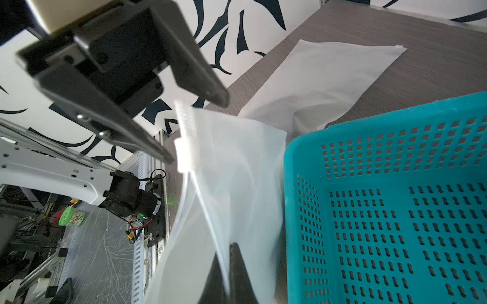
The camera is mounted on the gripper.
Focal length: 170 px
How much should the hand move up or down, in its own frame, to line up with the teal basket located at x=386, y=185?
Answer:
65 millimeters down.
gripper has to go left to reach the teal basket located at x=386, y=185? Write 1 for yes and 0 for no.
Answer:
0
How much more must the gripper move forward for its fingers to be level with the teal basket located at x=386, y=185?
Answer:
Approx. 147 millimeters.
